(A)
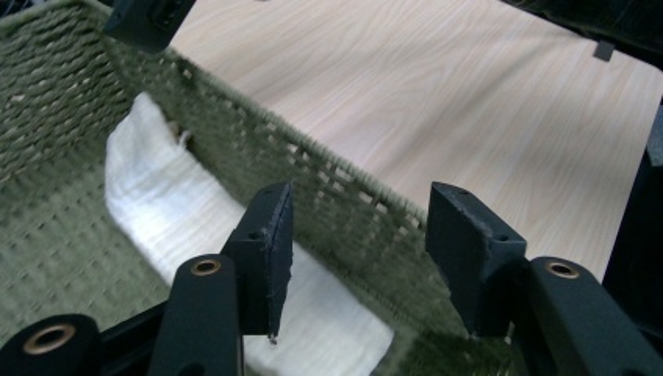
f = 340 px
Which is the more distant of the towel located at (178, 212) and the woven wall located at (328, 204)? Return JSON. {"value": "towel"}
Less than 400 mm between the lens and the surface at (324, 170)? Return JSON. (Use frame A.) {"value": true}
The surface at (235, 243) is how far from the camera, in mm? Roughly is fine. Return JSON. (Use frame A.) {"value_mm": 73}
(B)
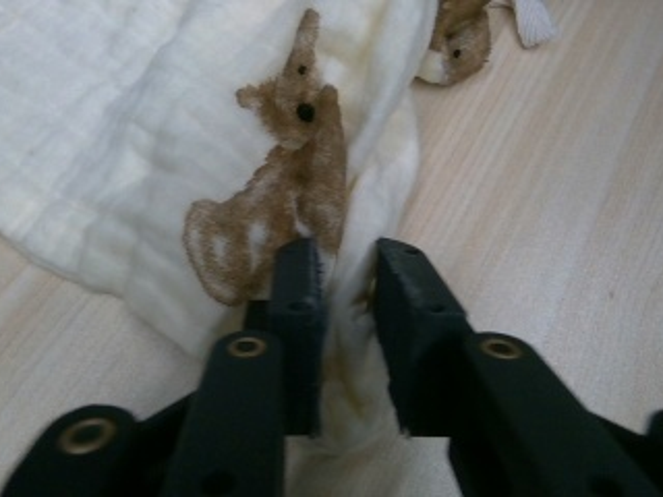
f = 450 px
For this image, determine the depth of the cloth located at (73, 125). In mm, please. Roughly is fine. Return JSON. {"value_mm": 129}
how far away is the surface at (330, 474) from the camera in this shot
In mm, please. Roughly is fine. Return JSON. {"value_mm": 98}
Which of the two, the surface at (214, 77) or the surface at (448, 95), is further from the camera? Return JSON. {"value": "surface at (448, 95)"}
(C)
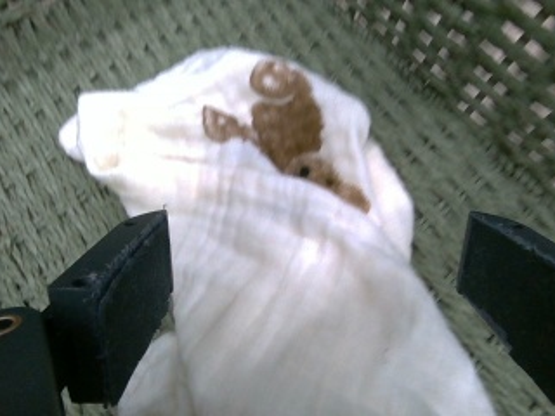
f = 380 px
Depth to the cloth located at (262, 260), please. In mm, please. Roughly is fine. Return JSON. {"value_mm": 136}
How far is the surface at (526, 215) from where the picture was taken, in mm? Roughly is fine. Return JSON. {"value_mm": 154}
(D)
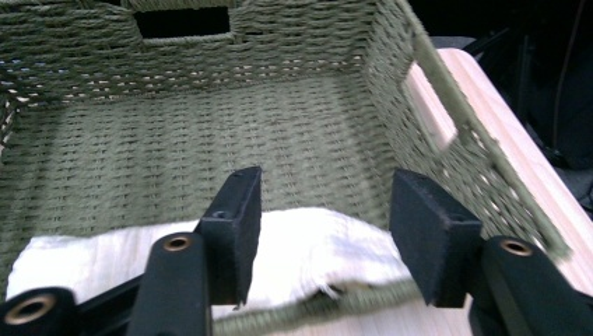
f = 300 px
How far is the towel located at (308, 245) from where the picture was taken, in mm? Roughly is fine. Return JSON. {"value_mm": 227}
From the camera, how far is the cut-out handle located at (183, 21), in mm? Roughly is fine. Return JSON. {"value_mm": 299}
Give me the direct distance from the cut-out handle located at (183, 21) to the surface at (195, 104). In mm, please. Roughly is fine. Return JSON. {"value_mm": 82}
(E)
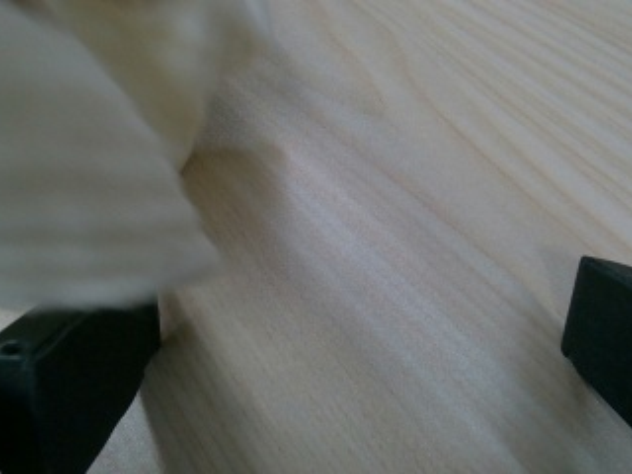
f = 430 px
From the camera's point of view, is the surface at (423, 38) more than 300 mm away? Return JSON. {"value": false}
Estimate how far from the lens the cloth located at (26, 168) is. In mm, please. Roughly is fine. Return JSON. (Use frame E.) {"value_mm": 71}
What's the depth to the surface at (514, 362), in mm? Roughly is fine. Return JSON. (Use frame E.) {"value_mm": 95}
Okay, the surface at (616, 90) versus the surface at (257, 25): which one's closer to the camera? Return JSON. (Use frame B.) {"value": "surface at (257, 25)"}
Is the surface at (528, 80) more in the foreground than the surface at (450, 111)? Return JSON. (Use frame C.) {"value": true}
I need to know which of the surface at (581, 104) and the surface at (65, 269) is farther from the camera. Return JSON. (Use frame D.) {"value": "surface at (581, 104)"}
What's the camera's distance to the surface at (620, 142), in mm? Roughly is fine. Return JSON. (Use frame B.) {"value_mm": 141}
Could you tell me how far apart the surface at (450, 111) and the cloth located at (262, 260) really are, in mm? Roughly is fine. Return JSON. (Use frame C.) {"value_mm": 111}
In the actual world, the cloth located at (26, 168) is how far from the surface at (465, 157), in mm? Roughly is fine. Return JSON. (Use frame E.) {"value_mm": 104}
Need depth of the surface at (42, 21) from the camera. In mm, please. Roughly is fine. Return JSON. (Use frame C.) {"value_mm": 203}
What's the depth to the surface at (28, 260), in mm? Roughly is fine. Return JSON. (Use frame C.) {"value_mm": 163}
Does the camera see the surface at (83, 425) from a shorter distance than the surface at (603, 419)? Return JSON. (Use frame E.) {"value": true}
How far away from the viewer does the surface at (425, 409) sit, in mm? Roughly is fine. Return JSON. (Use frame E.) {"value_mm": 91}
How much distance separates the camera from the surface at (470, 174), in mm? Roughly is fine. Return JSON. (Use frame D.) {"value_mm": 198}
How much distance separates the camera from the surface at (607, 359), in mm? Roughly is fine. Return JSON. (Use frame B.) {"value_mm": 117}
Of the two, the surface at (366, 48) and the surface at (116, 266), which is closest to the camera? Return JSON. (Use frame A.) {"value": "surface at (116, 266)"}
